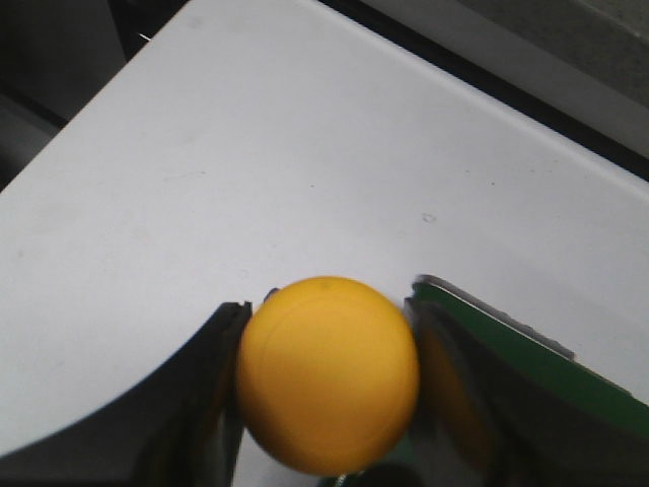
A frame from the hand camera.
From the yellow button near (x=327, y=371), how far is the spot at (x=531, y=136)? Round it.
32 cm
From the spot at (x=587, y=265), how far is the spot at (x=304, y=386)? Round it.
29 cm
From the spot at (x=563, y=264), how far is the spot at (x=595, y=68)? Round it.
13 cm
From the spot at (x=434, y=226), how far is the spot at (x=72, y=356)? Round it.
23 cm
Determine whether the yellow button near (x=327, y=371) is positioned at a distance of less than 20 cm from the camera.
Yep
